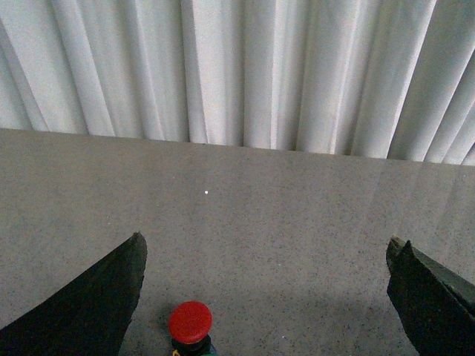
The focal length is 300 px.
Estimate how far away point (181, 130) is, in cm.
71.1
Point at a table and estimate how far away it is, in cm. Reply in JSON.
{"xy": [297, 201], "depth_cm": 53.0}
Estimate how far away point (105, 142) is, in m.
0.740
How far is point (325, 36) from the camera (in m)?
0.554
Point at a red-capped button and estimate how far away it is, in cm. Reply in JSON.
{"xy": [191, 322], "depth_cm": 23.8}
